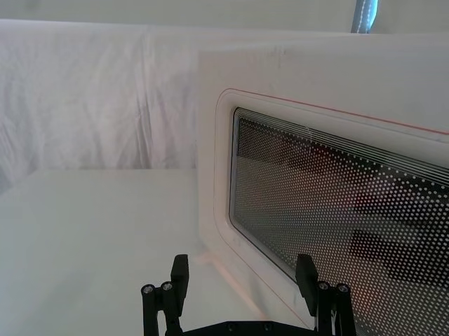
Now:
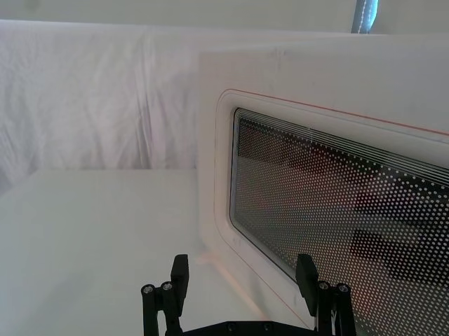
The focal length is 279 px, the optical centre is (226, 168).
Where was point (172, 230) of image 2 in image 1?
[171, 230]
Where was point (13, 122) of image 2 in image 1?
[13, 121]
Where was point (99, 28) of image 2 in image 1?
[99, 27]
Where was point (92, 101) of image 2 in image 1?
[91, 101]
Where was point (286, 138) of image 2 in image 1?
[286, 138]
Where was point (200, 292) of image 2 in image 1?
[199, 292]
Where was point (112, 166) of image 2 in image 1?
[112, 165]
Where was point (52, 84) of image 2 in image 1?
[52, 83]
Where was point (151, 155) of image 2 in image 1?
[150, 154]
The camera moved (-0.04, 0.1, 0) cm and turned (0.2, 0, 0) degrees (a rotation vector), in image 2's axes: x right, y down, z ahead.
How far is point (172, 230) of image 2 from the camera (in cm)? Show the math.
Same point in image 1: (171, 230)
Lens distortion: small
Without the rotation = (171, 230) rotated by (-0.2, 0, 0) degrees = (171, 231)
Shift in x = 171 - 172 = -1 px, too small to triangulate
Estimated depth ~ 41.3 cm
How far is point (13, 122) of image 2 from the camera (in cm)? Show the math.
Same point in image 1: (13, 121)
Lens distortion: small
Without the rotation = (13, 121) rotated by (-0.2, 0, 0) degrees = (13, 122)
Shift in x = 13 - 13 = 0 px, too small to triangulate
Estimated depth ~ 60.7 cm
